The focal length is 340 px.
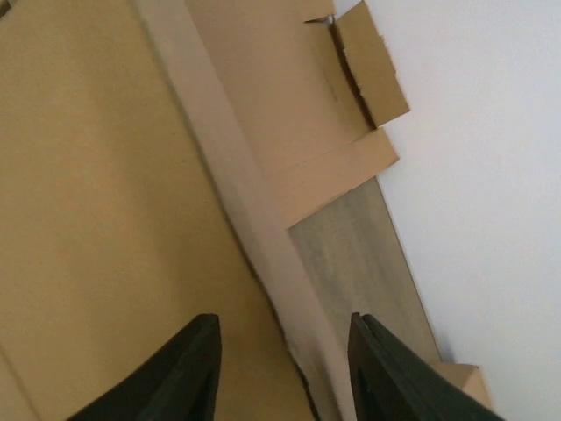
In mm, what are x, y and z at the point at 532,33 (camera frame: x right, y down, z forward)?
(290, -202, 388)

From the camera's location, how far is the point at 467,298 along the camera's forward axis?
508mm

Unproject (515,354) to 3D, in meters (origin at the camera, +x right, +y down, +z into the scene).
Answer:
(0.339, 0.206, 0.483)

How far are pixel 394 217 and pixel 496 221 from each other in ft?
0.47

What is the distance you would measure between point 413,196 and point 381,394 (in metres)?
0.49

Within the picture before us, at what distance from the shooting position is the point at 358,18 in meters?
0.50

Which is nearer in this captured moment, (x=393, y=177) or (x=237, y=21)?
(x=237, y=21)

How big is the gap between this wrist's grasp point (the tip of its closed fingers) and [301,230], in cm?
28.3

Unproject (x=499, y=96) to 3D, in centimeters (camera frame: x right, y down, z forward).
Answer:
(27.5, -14.3, 42.2)

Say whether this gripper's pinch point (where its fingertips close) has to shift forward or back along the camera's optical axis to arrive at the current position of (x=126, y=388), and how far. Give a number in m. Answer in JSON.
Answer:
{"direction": "back", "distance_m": 0.039}

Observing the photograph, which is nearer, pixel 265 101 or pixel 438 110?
pixel 265 101

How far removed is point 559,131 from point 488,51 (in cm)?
12.7

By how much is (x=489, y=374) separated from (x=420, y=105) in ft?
1.37

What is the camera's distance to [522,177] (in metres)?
0.43

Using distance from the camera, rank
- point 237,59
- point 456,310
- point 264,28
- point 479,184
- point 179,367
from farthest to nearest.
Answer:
point 456,310, point 479,184, point 264,28, point 237,59, point 179,367

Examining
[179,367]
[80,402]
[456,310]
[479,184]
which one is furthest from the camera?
[456,310]

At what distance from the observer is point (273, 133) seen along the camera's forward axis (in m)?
0.38

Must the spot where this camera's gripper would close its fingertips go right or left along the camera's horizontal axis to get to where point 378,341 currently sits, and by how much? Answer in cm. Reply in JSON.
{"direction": "right", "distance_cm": 2.0}

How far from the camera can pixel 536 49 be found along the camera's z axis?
38.9 centimetres

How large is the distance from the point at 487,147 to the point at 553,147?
68 millimetres

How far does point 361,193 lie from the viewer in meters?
0.48

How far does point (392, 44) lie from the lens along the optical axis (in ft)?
1.61

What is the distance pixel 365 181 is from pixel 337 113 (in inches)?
4.17

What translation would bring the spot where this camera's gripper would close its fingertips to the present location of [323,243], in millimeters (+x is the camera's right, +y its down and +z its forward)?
(50, 4, 301)

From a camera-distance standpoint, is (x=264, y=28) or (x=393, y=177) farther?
(x=393, y=177)

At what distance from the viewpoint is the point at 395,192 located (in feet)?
1.78

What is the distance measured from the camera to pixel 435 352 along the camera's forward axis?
1.675 ft
